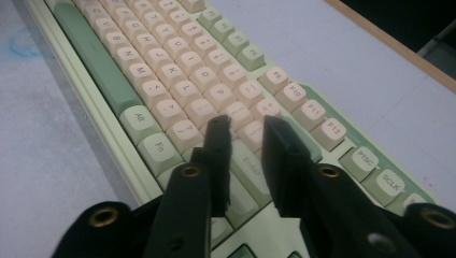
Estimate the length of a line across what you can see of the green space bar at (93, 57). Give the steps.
Actual span ≈ 1.7 cm
Edge pixels: (84, 64), (106, 49)
Apparent span = √((106 - 84)² + (64 - 49)²) = 27 px
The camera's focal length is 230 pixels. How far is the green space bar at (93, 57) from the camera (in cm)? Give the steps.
Distance = focal length · actual span / apparent span = 230 · 1.7 / 27 = 14.5 cm
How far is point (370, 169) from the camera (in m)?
0.144
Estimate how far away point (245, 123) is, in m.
0.154
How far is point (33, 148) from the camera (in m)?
0.142
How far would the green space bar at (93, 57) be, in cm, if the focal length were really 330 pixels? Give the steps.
Distance = focal length · actual span / apparent span = 330 · 1.7 / 27 = 20.8 cm
